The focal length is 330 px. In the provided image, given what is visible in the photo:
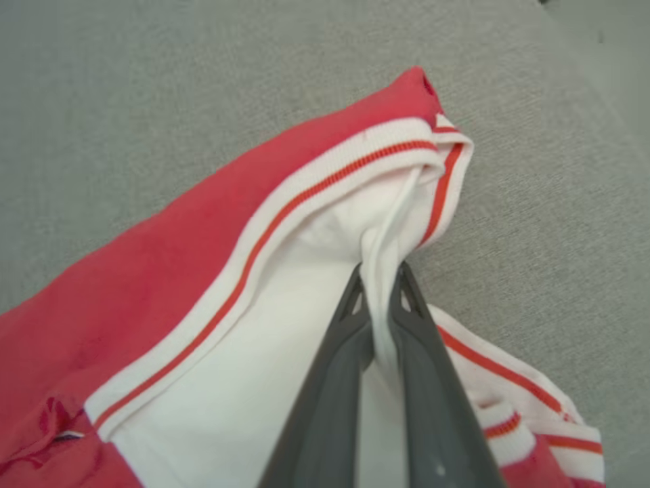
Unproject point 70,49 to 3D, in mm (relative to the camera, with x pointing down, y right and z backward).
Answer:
(-132, -172, -238)

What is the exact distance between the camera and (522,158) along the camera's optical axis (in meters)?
0.176

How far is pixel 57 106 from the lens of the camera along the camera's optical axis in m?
0.227

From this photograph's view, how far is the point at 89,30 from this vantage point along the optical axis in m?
0.239

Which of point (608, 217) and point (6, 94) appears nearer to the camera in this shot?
point (608, 217)

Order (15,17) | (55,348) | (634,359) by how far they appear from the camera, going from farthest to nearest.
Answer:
(15,17) > (55,348) > (634,359)

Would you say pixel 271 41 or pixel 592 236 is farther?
pixel 271 41

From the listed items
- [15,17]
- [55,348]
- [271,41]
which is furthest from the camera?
[15,17]

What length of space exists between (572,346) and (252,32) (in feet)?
0.865

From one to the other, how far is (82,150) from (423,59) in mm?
212

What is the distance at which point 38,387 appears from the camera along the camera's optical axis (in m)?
0.188

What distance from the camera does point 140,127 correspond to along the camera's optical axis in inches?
8.32

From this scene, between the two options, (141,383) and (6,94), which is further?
(6,94)

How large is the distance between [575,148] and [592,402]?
14.0 cm

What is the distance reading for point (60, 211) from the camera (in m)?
0.207

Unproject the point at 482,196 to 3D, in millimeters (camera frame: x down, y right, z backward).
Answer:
(-26, 85, -173)

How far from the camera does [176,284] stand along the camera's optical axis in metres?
0.179

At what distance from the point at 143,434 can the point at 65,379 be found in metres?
0.054

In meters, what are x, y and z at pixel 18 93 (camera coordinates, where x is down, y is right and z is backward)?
(-0.100, -0.204, -0.236)

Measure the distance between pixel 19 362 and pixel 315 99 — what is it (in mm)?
215

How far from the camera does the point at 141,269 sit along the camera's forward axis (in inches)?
7.26

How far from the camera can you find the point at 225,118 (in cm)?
20.4

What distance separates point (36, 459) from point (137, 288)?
101 millimetres
